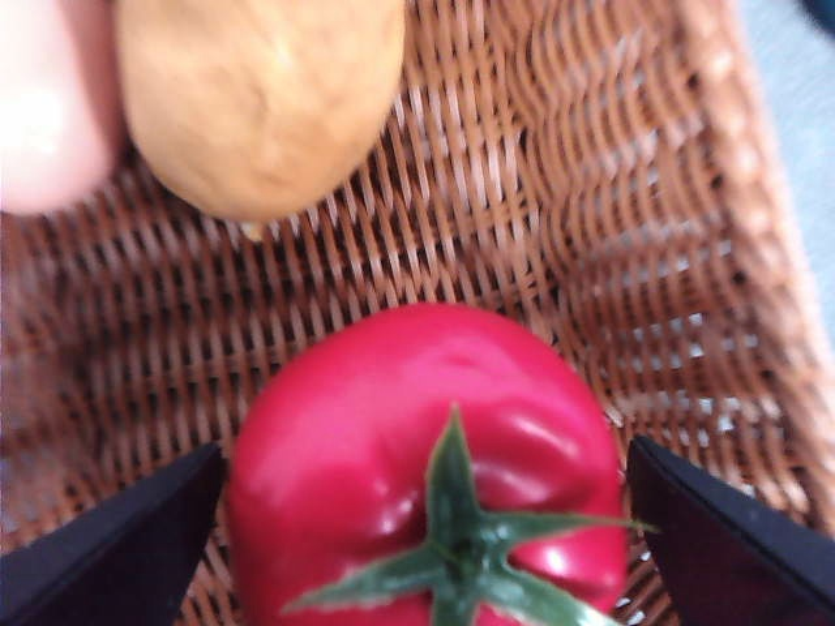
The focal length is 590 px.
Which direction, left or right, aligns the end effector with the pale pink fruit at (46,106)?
Left
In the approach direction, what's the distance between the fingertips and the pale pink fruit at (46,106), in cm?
2.7 centimetres
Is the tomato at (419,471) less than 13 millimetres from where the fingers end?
No
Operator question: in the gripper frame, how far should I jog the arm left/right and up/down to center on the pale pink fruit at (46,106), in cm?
Left by 8.1 centimetres / up by 6.8 centimetres
